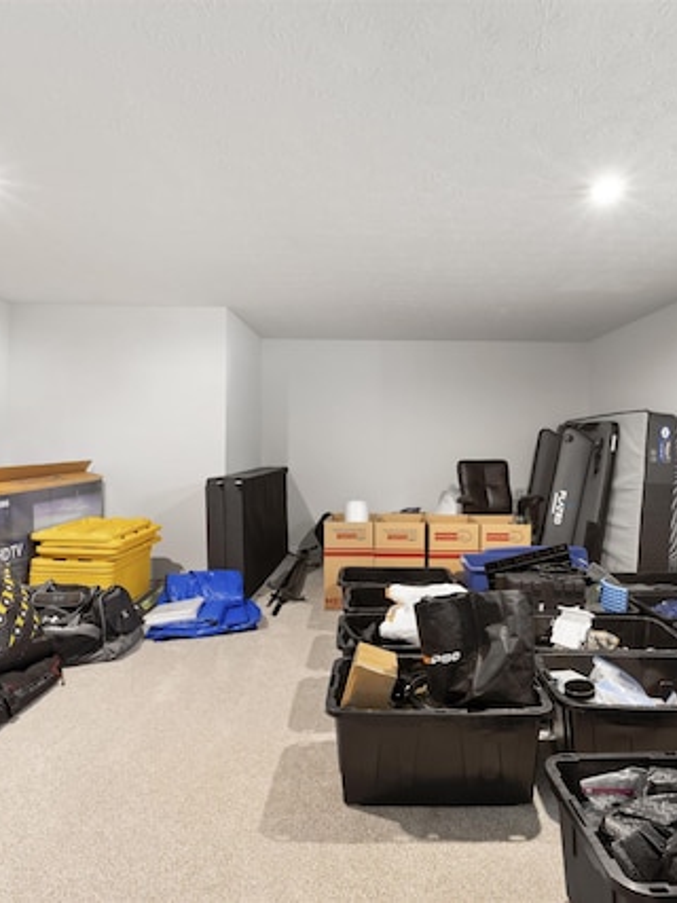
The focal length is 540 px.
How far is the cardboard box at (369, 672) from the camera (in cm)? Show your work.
Endpoints: (377, 646), (364, 709)
Actual size: about 22.8 cm
Size in pixels = sqrt((377 - 364)^2 + (709 - 646)^2) = 64 px
Depth = focal length * actual size / size in pixels = 540 * 22.8 / 64 = 192.4 cm
